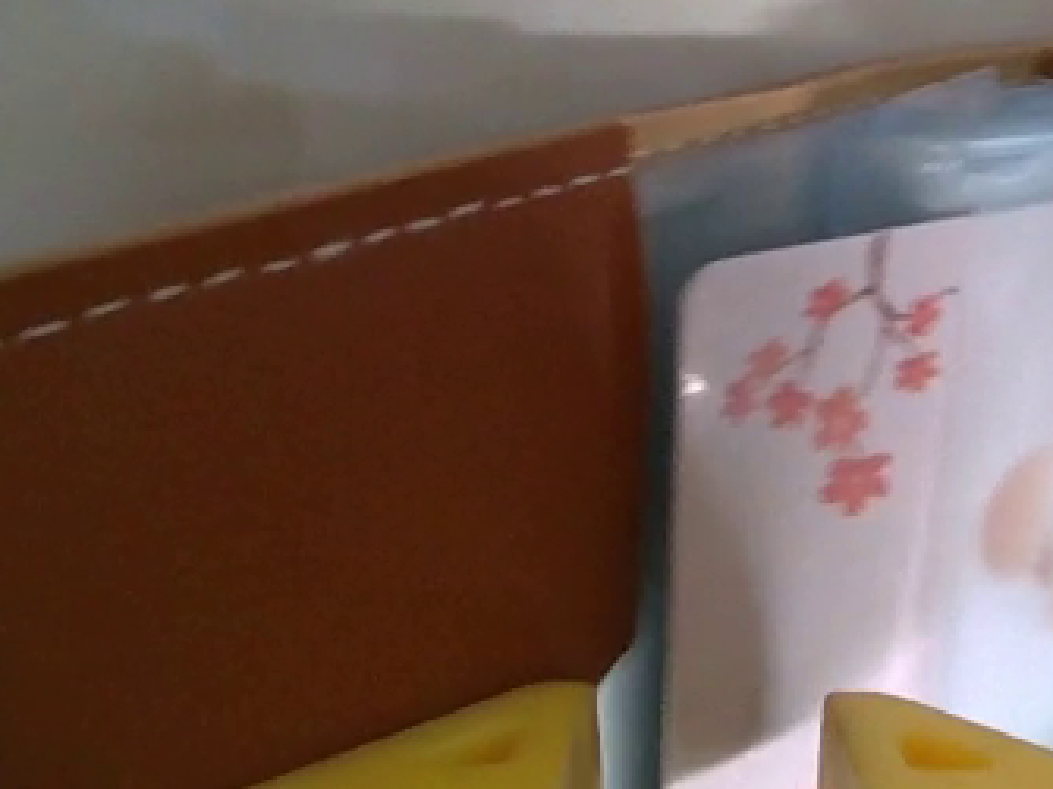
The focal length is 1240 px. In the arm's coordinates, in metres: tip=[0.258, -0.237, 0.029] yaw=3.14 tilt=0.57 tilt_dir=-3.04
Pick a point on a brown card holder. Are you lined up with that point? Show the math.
Brown card holder: at (111, 535)
Going straight down, the gripper lands at: (692, 724)
Gap right in the picture: about -0.037 m
Gap up in the picture: about 0.029 m
Picture right, in the arm's axes = (cos(yaw), sin(yaw)) = (cos(3.14), sin(3.14)) = (-1.000, 0.002)
Picture up, in the arm's axes = (-sin(yaw), cos(yaw)) = (-0.002, -1.000)
Move = gap right * picture right + gap up * picture up = -0.037 * (-1.000, 0.002) + 0.029 * (-0.002, -1.000) = (0.037, -0.029) m
New position = tip + move = (0.258, -0.237) + (0.037, -0.029) = (0.295, -0.266) m
Length of the move = sqrt(0.037^2 + (-0.029)^2) = 0.047 m
Lined up (within 0.02 m)? 0.047 >= 0.02, so no
